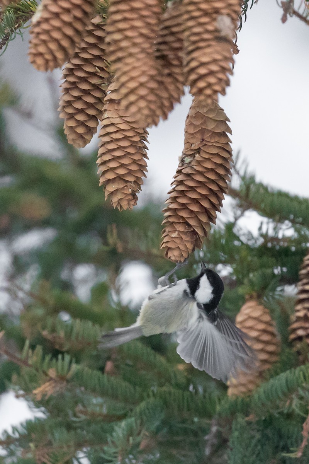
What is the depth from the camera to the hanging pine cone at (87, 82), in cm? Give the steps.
Opposite edges: (95, 16), (81, 147)
Actual size across the view: about 10.0 cm
Size in pixels = sqrt((95 - 81)^2 + (147 - 16)^2) = 132 px
Focal length: about 7530 px
Distance from the camera = focal length * actual size / size in pixels = 7530 * 10.0 / 132 = 570.5 cm
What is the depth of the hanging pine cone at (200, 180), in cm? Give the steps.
Opposite edges: (215, 101), (176, 262)
Actual size across the view: about 12.6 cm
Size in pixels = sqrt((215 - 176)^2 + (262 - 101)^2) = 166 px
Distance from the camera = focal length * actual size / size in pixels = 7530 * 12.6 / 166 = 571.6 cm
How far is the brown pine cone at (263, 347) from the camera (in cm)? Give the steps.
Opposite edges: (255, 299), (244, 395)
Actual size across the view: about 7.8 cm
Size in pixels = sqrt((255 - 244)^2 + (395 - 299)^2) = 97 px
Distance from the camera = focal length * actual size / size in pixels = 7530 * 7.8 / 97 = 605.5 cm
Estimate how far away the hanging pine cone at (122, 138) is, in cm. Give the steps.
Opposite edges: (113, 81), (106, 199)
Actual size across the view: about 8.9 cm
Size in pixels = sqrt((113 - 106)^2 + (199 - 81)^2) = 118 px
Distance from the camera = focal length * actual size / size in pixels = 7530 * 8.9 / 118 = 567.9 cm
